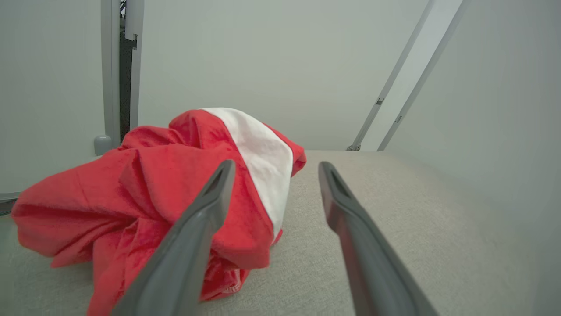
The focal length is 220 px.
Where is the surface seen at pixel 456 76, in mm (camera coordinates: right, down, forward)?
(631, -287, 730)

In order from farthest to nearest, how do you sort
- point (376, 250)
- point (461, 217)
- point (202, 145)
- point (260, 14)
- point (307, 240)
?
point (260, 14), point (461, 217), point (307, 240), point (202, 145), point (376, 250)

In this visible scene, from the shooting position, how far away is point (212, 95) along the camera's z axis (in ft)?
2.071

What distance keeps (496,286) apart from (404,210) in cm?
17.3

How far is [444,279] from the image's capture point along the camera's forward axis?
0.295 m

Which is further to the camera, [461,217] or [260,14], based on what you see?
[260,14]

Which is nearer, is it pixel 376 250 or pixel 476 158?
pixel 376 250

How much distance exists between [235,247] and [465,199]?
68.4 cm

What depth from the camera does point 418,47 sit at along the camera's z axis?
853mm

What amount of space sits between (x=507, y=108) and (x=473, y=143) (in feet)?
0.449

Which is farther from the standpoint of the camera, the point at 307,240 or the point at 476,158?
the point at 476,158

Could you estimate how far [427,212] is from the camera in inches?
17.30

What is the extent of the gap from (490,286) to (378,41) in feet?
2.774

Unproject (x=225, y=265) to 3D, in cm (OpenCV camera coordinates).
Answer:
(-4.4, 9.2, 18.1)

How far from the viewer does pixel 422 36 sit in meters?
0.837

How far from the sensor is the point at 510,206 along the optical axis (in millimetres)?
619

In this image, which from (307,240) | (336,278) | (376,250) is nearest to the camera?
(376,250)

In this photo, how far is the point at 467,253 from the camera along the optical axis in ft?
1.193

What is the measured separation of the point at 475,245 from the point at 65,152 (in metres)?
0.931

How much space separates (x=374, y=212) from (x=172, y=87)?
563mm

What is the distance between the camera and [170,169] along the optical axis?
0.470ft

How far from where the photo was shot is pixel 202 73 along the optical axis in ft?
1.909

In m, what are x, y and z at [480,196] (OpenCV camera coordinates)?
(0.601, 0.117, 0.612)
